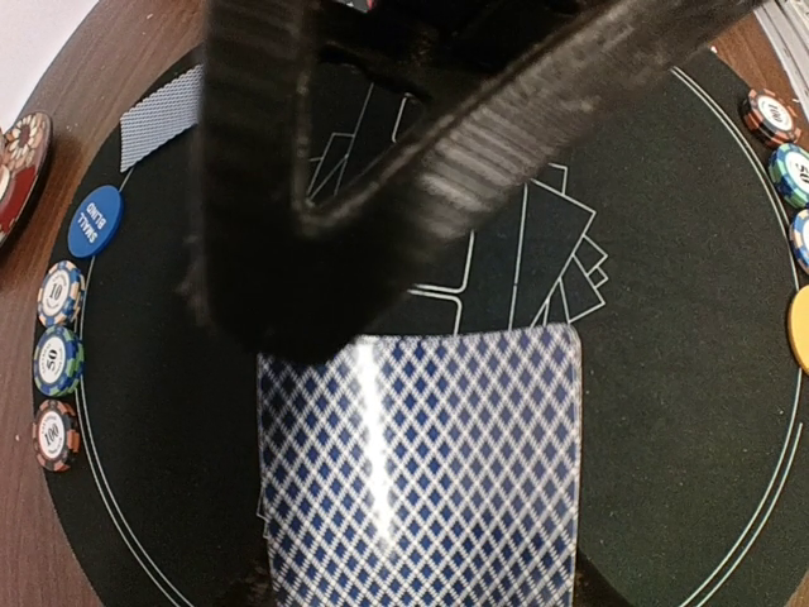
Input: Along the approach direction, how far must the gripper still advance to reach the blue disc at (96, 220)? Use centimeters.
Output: roughly 14.4 cm
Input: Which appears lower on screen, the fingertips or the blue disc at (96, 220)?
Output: the fingertips
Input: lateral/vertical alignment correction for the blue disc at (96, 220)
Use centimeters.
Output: left 19.6 cm, then up 5.6 cm
